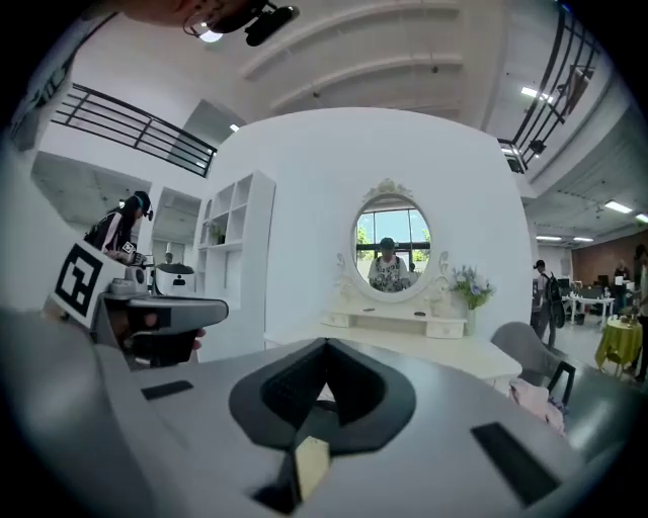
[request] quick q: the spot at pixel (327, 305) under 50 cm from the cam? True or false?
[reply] false
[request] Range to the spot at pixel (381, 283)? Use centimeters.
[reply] 83.1 cm
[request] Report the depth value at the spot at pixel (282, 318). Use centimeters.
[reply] 112.4 cm
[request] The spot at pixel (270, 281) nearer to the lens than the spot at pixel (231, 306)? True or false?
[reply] false
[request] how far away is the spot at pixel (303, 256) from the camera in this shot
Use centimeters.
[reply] 108.0 cm
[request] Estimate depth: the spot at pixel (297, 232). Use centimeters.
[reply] 112.7 cm
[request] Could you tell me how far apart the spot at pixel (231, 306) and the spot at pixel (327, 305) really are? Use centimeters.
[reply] 73.6 cm
